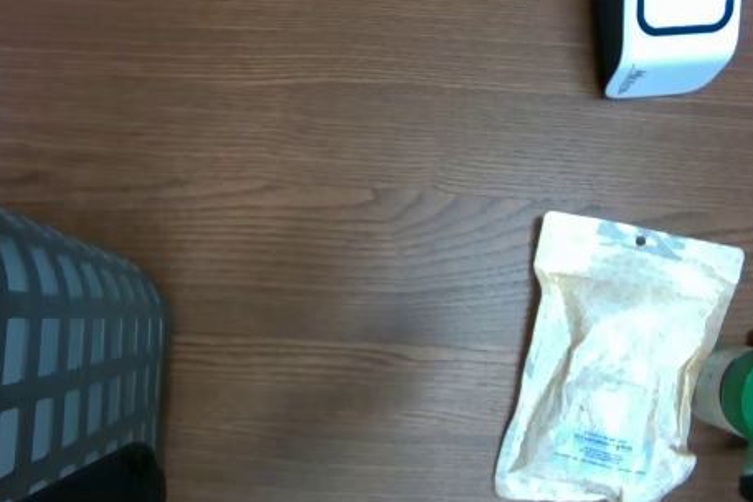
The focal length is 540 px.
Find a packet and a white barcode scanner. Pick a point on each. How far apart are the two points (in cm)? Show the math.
Packet: pixel (638, 284), depth ≈ 41.9 cm
White barcode scanner: pixel (667, 27), depth ≈ 38.4 cm
Difference across the image ≈ 18.6 cm
Depth difference = 41.9 - 38.4 = 3.5 cm
Distance = √(difference across the image² + depth difference²) = √(18.6² + 3.5²) = 18.9 cm
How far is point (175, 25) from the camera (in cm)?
42.6
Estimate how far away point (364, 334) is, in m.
0.427
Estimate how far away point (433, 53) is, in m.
0.439
